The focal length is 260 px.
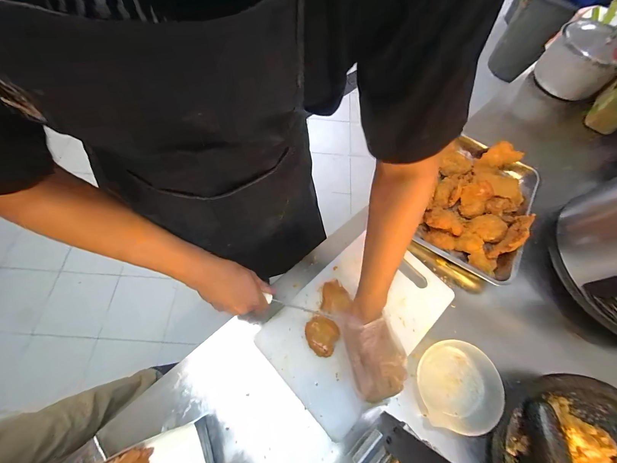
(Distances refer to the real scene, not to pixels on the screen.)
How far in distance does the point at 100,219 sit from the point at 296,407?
476 mm

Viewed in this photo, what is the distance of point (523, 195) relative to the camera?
0.716 meters

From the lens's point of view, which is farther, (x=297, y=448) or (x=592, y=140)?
(x=592, y=140)

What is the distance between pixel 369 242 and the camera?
43.9 cm

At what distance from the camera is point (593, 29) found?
0.903 meters

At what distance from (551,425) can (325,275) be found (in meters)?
0.458

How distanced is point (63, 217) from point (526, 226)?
846mm

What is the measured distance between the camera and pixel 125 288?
137.5cm

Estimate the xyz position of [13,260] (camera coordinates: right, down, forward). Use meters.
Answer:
(-1.490, 0.147, 1.336)

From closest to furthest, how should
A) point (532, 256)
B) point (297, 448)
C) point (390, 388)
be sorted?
point (390, 388) < point (297, 448) < point (532, 256)

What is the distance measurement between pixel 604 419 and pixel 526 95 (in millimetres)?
999

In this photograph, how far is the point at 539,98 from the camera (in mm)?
936

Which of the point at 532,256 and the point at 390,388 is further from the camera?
the point at 532,256

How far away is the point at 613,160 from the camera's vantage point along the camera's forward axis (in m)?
0.850

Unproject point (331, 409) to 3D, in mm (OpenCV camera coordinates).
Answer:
(44, 337, 501)

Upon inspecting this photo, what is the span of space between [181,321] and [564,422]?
4.687 feet

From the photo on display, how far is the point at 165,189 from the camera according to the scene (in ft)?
1.108

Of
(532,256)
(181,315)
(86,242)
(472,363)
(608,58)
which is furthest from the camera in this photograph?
(181,315)

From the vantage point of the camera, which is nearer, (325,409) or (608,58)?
(325,409)

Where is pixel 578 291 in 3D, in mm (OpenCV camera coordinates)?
(611, 135, 599)

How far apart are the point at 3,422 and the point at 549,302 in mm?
1345

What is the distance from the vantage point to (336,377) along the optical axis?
0.524 meters

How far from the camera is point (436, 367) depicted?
0.572 meters
